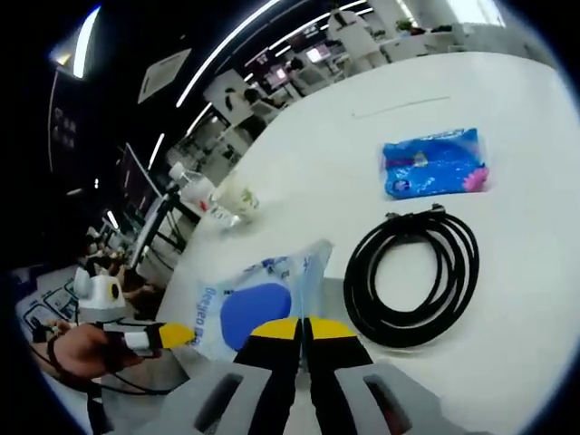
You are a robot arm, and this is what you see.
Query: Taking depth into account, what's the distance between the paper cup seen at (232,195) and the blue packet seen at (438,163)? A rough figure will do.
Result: about 30 cm
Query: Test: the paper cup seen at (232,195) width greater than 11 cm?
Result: no
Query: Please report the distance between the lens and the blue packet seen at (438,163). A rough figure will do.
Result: about 17 cm
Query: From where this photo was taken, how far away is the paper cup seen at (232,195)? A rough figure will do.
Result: about 30 cm
